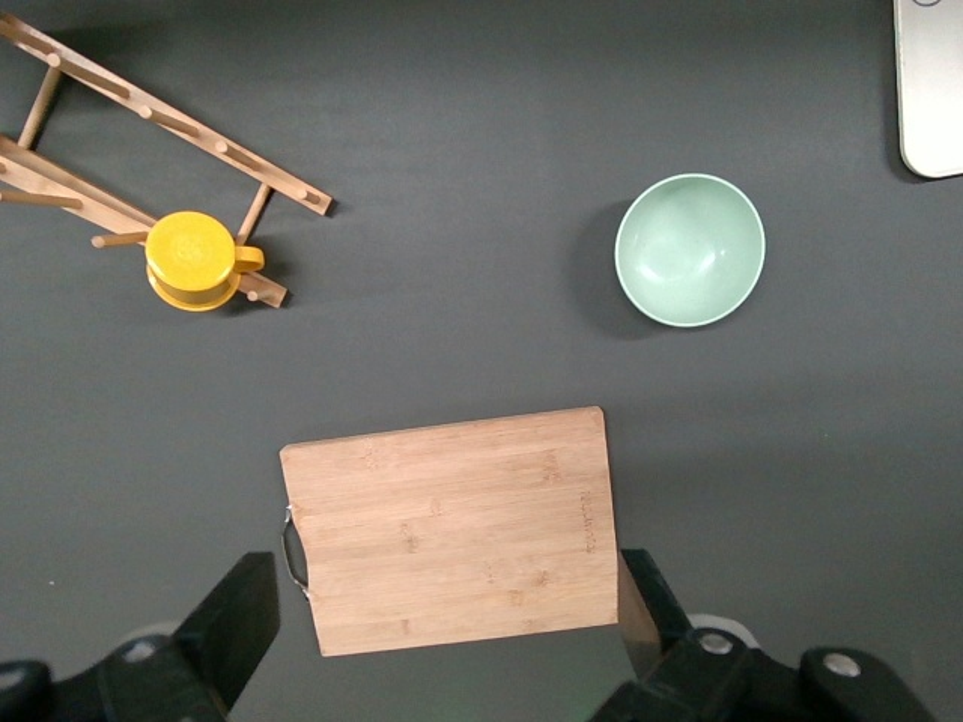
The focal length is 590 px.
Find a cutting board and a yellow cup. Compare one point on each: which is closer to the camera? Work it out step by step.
Cutting board: pixel (456, 533), depth ≈ 60.8 cm
Yellow cup: pixel (196, 262), depth ≈ 46.9 cm
Comparison: 46.9 < 60.8
Closer: yellow cup
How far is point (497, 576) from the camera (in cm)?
61.7
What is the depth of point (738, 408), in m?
0.600
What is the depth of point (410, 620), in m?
0.627
